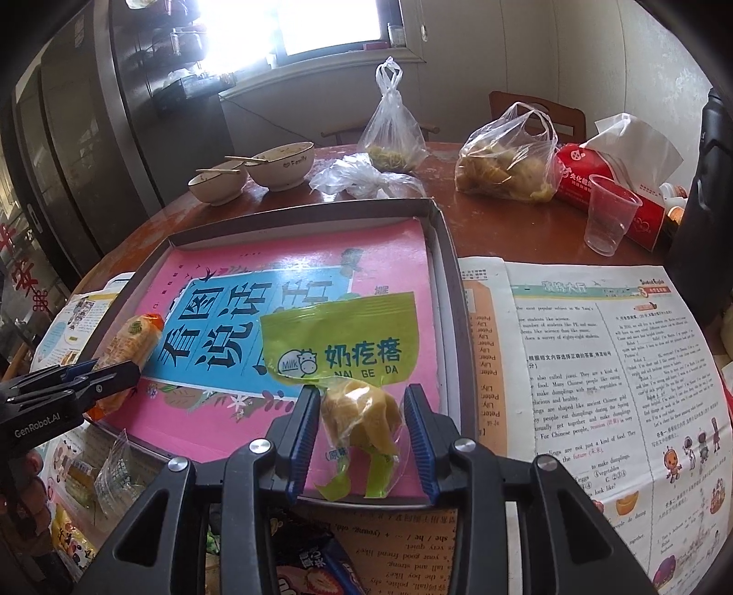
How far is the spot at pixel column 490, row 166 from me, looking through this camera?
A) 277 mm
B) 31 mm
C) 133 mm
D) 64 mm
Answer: A
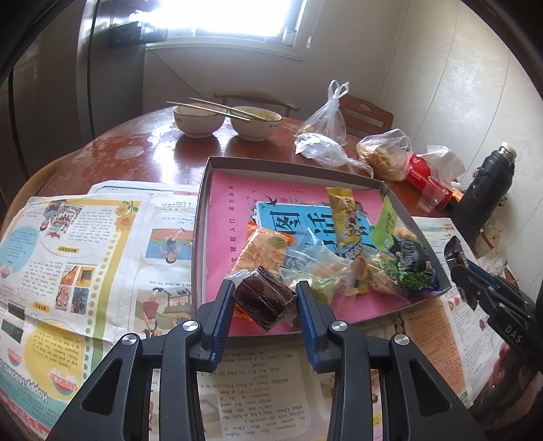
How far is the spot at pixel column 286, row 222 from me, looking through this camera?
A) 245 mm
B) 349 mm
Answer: A
